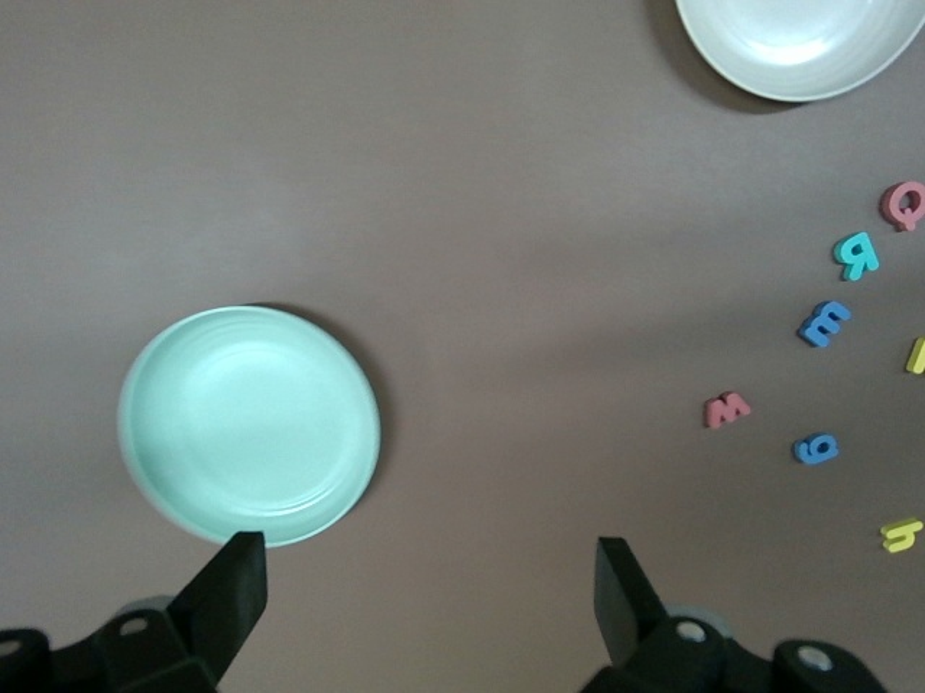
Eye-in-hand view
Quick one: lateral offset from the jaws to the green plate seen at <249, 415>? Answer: Just about 6.7 in to the left.
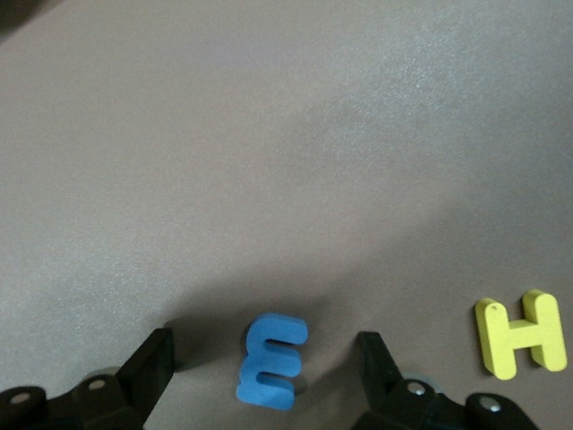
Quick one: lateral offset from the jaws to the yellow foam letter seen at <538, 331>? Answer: Just about 4.3 in to the right.
